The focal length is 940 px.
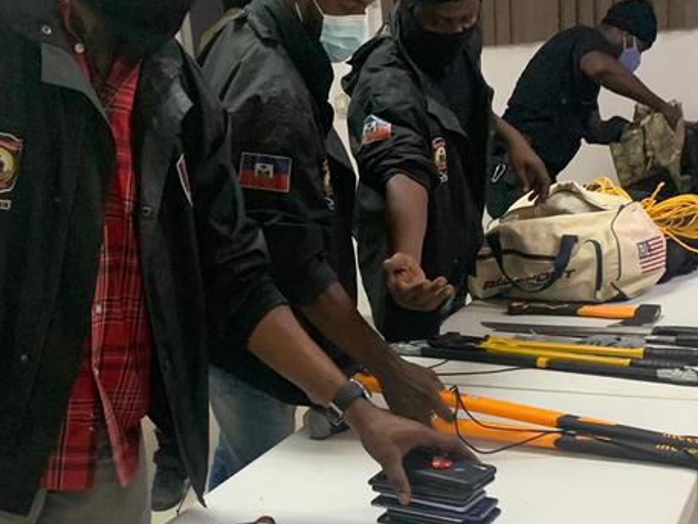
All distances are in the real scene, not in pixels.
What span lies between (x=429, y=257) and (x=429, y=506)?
0.94 m

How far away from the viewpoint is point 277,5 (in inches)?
65.2

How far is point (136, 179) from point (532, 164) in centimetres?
156

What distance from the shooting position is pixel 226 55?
1638 millimetres

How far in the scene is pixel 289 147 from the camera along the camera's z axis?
1.53m

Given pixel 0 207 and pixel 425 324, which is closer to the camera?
pixel 0 207

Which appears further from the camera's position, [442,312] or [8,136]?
[442,312]

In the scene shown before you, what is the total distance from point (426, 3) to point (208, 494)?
1.13m

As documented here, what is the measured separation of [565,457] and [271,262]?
0.54 m

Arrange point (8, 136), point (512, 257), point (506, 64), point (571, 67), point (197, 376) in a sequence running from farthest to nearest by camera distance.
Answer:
point (506, 64)
point (571, 67)
point (512, 257)
point (197, 376)
point (8, 136)

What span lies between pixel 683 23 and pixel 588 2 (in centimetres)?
43

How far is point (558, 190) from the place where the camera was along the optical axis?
2.46 metres

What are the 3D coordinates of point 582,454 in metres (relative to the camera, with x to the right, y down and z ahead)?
(0.34, 0.28, 1.37)

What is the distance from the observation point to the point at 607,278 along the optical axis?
2.22 meters

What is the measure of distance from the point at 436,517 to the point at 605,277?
121cm

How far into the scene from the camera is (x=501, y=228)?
235 cm

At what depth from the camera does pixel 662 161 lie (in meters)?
3.64

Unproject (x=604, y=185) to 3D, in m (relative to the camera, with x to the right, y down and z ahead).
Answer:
(0.78, -0.23, 2.93)

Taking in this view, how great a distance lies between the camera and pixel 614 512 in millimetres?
1193

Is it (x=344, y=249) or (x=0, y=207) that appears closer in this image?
(x=0, y=207)

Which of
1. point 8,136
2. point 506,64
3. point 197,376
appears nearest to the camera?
point 8,136

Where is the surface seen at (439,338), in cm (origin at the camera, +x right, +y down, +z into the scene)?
(19, 16, 195)

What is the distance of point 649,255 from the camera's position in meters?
2.30
